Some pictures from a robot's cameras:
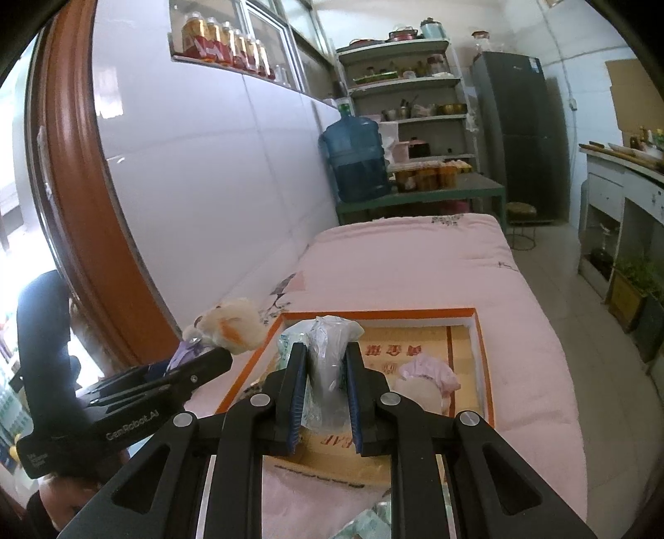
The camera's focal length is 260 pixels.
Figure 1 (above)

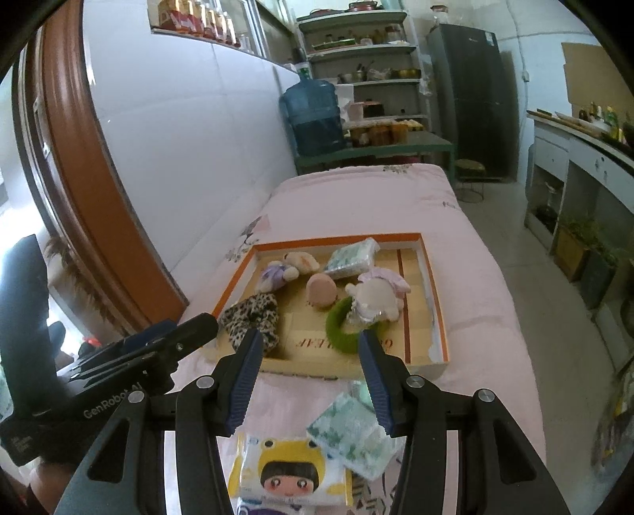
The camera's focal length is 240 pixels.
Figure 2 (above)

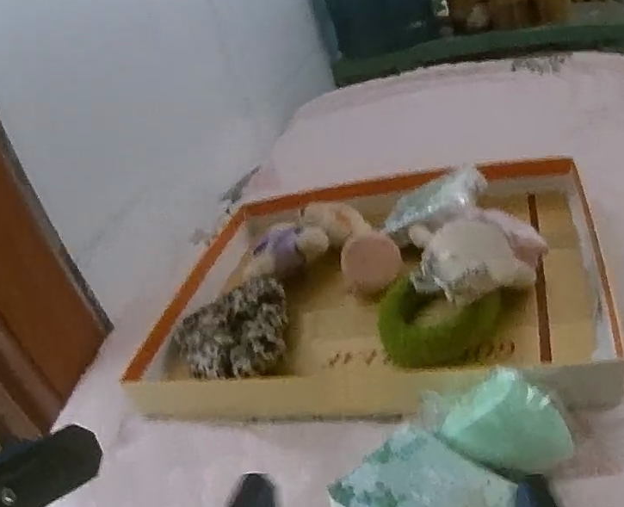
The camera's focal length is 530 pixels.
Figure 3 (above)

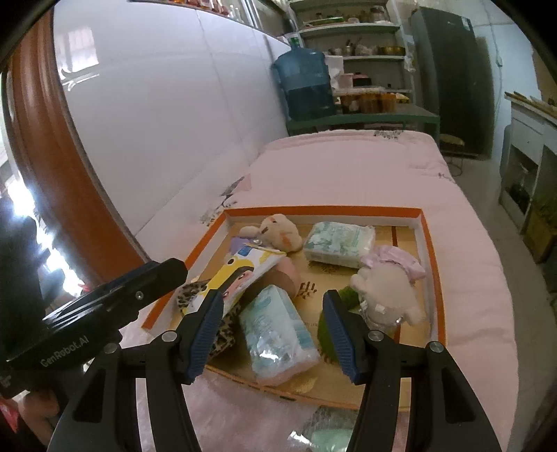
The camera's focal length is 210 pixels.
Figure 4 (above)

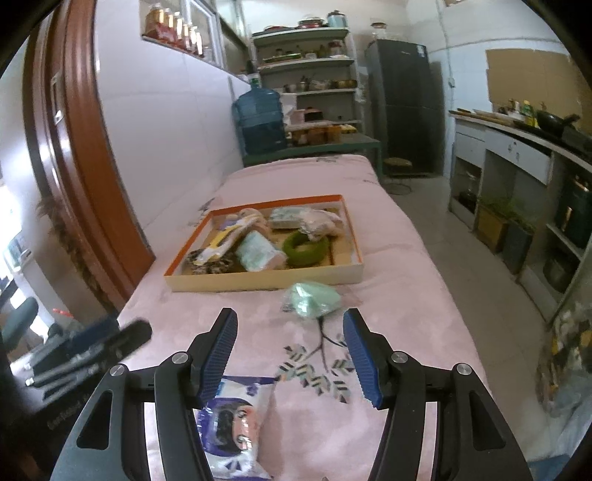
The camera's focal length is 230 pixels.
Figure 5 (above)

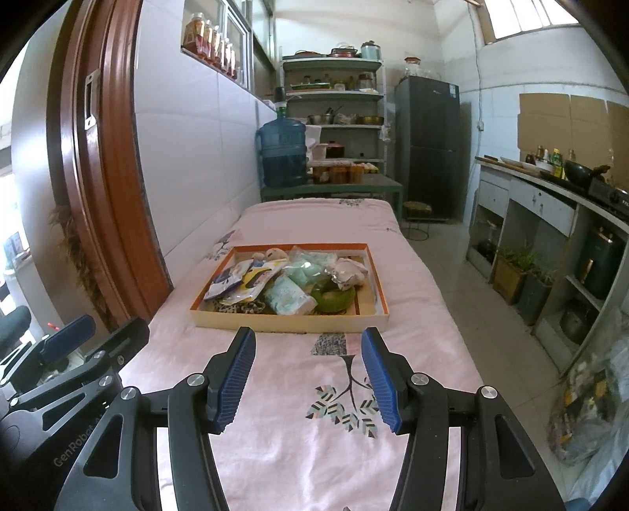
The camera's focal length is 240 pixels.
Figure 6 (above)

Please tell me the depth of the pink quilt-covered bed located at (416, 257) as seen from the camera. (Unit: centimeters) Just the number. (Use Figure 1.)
53
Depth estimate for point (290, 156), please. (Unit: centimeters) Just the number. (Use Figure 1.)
77
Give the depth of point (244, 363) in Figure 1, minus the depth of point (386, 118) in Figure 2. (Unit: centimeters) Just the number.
-72
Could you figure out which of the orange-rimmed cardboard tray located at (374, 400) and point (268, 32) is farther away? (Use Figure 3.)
point (268, 32)
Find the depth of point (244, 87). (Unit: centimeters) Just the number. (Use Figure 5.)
136
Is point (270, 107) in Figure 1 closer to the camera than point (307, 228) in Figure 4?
no
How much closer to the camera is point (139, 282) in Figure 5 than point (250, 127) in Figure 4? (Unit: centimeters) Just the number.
29
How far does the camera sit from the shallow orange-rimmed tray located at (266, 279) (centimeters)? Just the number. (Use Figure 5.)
30
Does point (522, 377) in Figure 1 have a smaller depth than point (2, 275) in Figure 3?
yes
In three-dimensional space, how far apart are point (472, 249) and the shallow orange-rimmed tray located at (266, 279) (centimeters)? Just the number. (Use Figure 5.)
135
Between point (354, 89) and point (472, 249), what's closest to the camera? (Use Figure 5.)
point (472, 249)
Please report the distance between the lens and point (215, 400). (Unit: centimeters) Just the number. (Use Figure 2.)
7
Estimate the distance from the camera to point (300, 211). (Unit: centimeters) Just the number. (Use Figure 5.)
43
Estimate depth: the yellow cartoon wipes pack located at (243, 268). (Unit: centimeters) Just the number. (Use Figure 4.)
22
